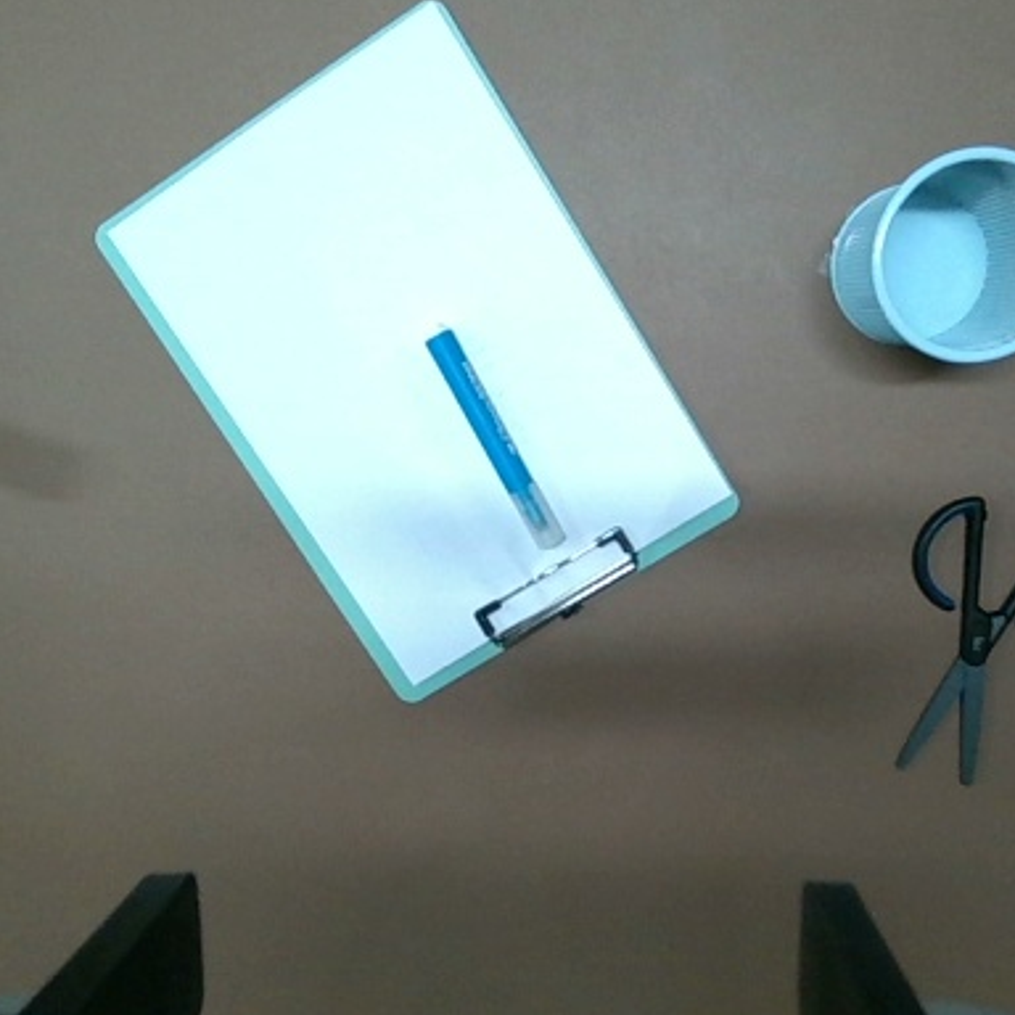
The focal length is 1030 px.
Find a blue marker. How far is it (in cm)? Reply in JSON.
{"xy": [445, 347], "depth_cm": 53.3}
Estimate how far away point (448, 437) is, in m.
0.556
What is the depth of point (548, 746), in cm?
58.8
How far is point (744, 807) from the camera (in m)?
0.589
